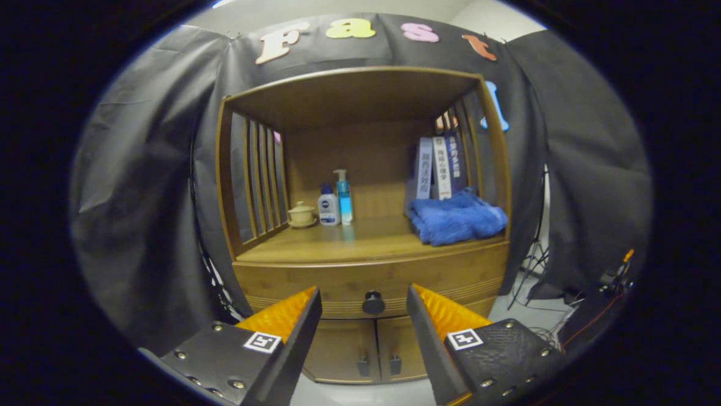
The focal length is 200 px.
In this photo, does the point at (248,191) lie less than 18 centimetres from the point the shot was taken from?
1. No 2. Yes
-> 1
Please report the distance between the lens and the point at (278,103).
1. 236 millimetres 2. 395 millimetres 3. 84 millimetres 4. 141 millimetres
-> 2
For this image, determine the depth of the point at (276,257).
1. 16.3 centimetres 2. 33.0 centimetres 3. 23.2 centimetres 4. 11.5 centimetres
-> 2
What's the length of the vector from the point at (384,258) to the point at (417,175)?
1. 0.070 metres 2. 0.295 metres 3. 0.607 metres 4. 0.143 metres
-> 2
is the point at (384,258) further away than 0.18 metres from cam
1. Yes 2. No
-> 1
